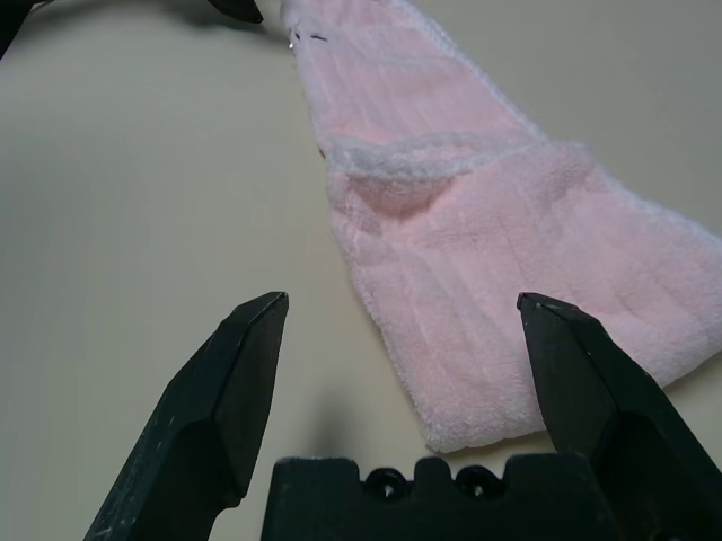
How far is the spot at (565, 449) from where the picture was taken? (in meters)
Close to 0.09m.

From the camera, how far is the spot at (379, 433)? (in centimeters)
Roughly 15cm.

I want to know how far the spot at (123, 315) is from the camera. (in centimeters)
18cm from the camera.

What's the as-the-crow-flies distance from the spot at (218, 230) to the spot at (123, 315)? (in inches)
About 2in.

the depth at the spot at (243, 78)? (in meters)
Approximately 0.30m.

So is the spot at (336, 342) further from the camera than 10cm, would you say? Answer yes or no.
yes

